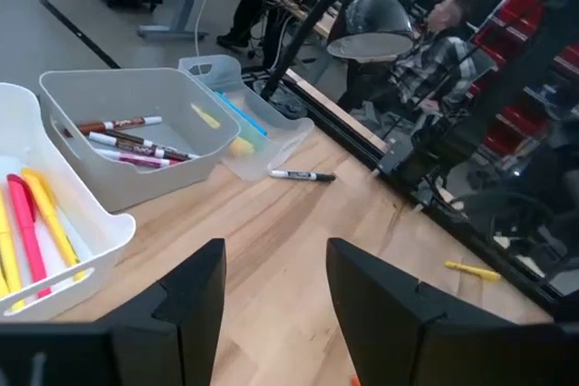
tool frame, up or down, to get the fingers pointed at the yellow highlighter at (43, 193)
Down.
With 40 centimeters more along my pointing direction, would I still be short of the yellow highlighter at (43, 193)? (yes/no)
No.
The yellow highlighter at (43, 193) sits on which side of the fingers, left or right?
left
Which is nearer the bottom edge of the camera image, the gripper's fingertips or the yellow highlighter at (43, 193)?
The gripper's fingertips.
